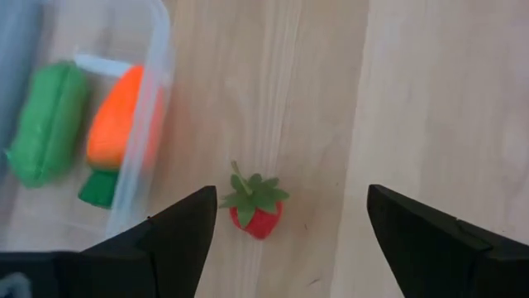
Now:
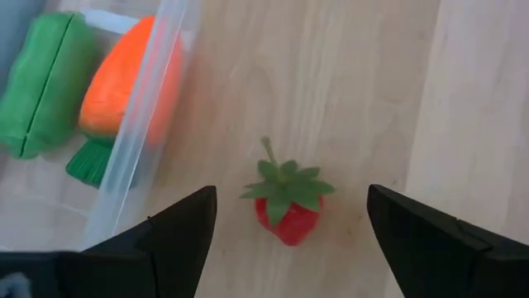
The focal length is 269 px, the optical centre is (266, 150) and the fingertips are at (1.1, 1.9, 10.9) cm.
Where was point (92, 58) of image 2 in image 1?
[86, 98]
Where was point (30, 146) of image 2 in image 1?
[41, 177]
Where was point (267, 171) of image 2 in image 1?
[237, 185]
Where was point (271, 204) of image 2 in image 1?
[240, 211]
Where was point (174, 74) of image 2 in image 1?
[160, 108]
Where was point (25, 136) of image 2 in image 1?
[38, 170]
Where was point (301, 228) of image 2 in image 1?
[266, 227]
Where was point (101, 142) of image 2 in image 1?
[106, 172]
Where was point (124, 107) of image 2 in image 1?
[124, 143]
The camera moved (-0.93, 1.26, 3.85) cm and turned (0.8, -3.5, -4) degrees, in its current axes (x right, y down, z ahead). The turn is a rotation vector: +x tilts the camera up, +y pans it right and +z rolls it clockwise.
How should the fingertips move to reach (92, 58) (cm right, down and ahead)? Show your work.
In image 1: (86, 98)
Lens distortion: small
Corrected for the turn = (86, 98) rotated by (-0.8, 3.5, 4) degrees = (113, 92)
Disparity in y = 92 - 58 = 34 px
Pixels from centre = 92 - 150 = -58 px
Depth = (focal length * move down - pixels from centre * move ahead) / disparity = (269 * 1.26 - (-58) * 3.85) / 34 = (338.94 - (-223.3)) / 34 = 562.24 / 34 = 16.5 cm
Right of the camera = (x - centre x) * depth / focal length = (92 - 266) * 16.5 / 269 = -10.7 cm
Down from the camera = (y - centre y) * depth / focal length = (58 - 150) * 16.5 / 269 = -5.6 cm
Offset = (right, down, depth) - fingertips = (-10.7, -5.6, 16.5) - (1.1, 1.9, 10.9) = (-11.8, -7.5, 5.6) cm
Is that point where the fingertips would close? no
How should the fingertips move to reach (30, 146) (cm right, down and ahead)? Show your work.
In image 1: (41, 177)
Lens distortion: small
Corrected for the turn = (41, 177) rotated by (-0.8, 3.5, 4) degrees = (66, 165)
Disparity in x = 66 - 30 = 36 px
Pixels from centre = 66 - 266 = -200 px
Depth = (focal length * move right - pixels from centre * move ahead) / disparity = (269 * (-0.93) - (-200) * 3.85) / 36 = (-250.17 - (-770)) / 36 = 519.83 / 36 = 14.4 cm
Right of the camera ~ -12.8 cm
Down from the camera ~ -0.2 cm
Offset = (right, down, depth) - fingertips = (-12.8, -0.2, 14.4) - (1.1, 1.9, 10.9) = (-13.9, -2.1, 3.5) cm
Is that point where the fingertips would close? no
